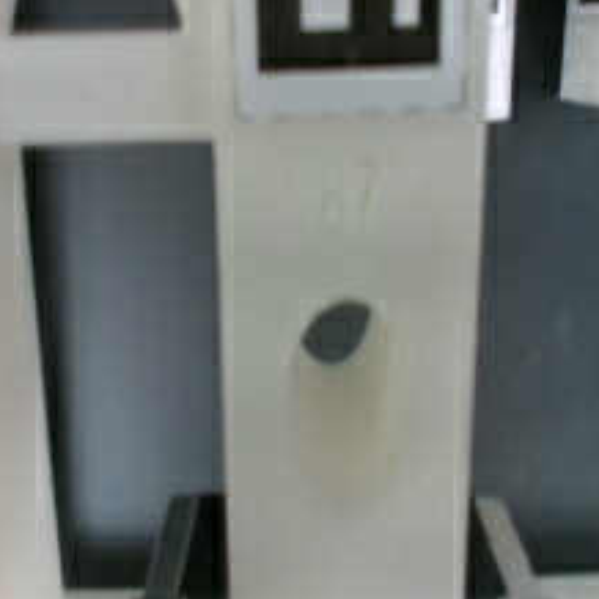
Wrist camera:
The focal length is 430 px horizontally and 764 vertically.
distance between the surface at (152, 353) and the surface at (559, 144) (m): 0.181
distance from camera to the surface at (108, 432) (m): 0.195
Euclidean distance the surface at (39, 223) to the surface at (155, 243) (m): 0.046
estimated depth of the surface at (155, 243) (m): 0.182
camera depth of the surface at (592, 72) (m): 0.157
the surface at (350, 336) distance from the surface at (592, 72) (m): 0.107
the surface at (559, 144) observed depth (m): 0.183
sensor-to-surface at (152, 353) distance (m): 0.190
